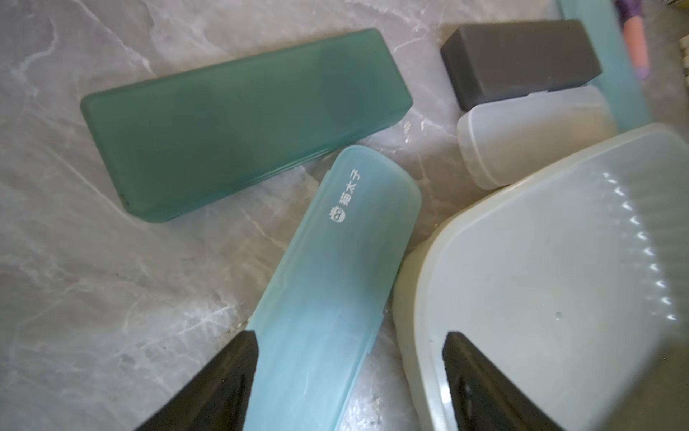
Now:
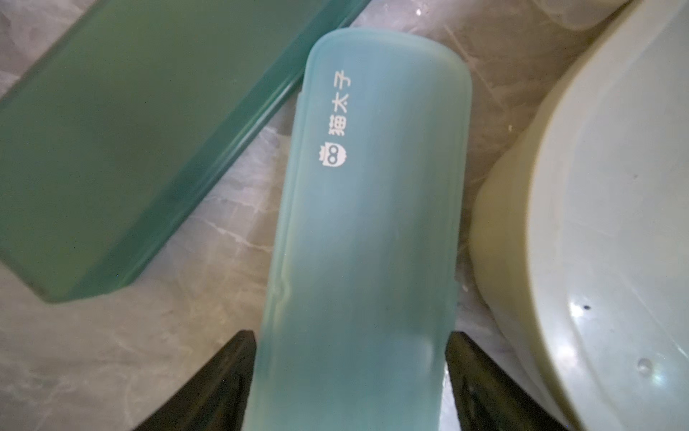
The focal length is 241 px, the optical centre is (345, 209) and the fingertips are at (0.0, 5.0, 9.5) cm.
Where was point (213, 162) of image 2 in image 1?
[263, 174]
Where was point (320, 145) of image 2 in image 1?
[332, 206]
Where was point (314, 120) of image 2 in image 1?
[333, 190]
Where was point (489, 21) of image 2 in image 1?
[440, 162]
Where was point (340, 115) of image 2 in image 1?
[348, 194]
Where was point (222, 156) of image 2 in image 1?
[269, 173]
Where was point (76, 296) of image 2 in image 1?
[143, 217]
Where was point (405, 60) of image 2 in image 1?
[390, 177]
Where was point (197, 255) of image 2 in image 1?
[225, 227]
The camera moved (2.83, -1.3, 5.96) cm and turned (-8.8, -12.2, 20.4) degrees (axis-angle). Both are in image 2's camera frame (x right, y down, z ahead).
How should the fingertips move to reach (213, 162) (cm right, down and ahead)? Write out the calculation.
Same point in image 1: (263, 174)
Lens distortion: small
With the camera's turn undone = (263, 174) rotated by (8.8, 12.2, -20.4) degrees = (302, 160)
Disparity in x = 302 - 213 = 89 px
Pixels from centre = 302 - 345 = -43 px
Depth = (focal length · move right - pixels from centre · move ahead) / disparity = (241 · 2.83 - (-43) · 5.96) / 89 = (682.03 - (-256.28)) / 89 = 938.31 / 89 = 10.5 cm
Right of the camera ≈ -5.8 cm
Down from the camera ≈ -1.9 cm
From the fingertips = (right, down, depth) - fingertips = (-5.8, -1.9, 10.5) - (0.0, 5.0, 9.5) = (-5.8, -6.9, 1.0) cm
Would the fingertips close on that exact spot? no
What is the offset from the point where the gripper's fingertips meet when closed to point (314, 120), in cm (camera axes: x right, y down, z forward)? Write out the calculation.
Same point in image 1: (333, 190)
Lens distortion: small
With the camera's turn undone = (333, 190) rotated by (8.8, 12.2, -20.4) degrees = (371, 149)
Disparity in x = 371 - 314 = 57 px
Pixels from centre = 371 - 345 = 26 px
Depth = (focal length · move right - pixels from centre · move ahead) / disparity = (241 · 2.83 - 26 · 5.96) / 57 = (682.03 - 154.96) / 57 = 527.07 / 57 = 9.2 cm
Right of the camera ≈ -1.2 cm
Down from the camera ≈ -3.2 cm
From the fingertips = (right, down, depth) - fingertips = (-1.2, -3.2, 9.2) - (0.0, 5.0, 9.5) = (-1.2, -8.2, -0.3) cm
Would the fingertips close on that exact spot? no
